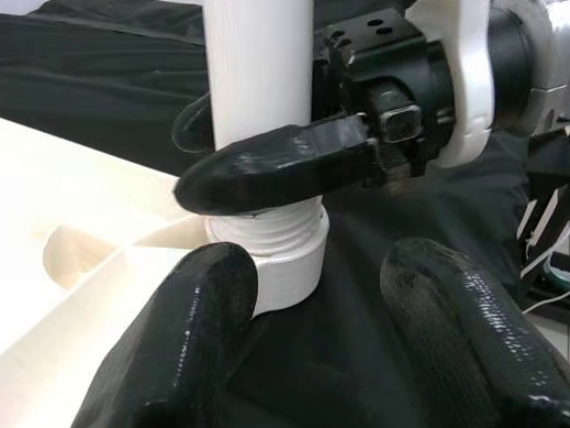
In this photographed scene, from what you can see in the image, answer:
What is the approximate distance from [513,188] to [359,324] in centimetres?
17.1

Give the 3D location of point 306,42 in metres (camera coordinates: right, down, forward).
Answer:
(0.008, -0.061, 0.160)

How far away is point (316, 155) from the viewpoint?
0.145 meters

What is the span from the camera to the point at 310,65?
0.159 metres

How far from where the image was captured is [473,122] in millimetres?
150

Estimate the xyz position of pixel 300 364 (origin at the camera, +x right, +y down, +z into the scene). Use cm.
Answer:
(0.7, 6.9, 20.1)

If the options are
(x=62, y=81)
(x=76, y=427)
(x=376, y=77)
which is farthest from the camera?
(x=62, y=81)

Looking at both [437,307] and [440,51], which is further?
[440,51]

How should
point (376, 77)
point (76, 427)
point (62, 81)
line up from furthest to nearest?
point (62, 81)
point (376, 77)
point (76, 427)

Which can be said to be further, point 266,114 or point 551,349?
point 266,114

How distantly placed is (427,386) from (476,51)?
11.1 cm

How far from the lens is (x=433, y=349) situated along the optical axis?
0.240ft

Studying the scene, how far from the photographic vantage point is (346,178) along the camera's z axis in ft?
0.500

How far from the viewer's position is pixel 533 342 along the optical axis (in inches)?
2.41

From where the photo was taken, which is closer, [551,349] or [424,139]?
[551,349]

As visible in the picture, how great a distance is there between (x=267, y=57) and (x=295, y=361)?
0.429 ft

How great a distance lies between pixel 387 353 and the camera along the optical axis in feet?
0.674

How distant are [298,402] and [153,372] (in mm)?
143

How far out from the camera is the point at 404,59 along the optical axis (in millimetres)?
145

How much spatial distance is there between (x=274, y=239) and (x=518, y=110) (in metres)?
0.105

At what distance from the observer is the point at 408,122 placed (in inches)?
5.64

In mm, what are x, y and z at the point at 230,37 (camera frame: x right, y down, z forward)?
(-19, -59, 152)
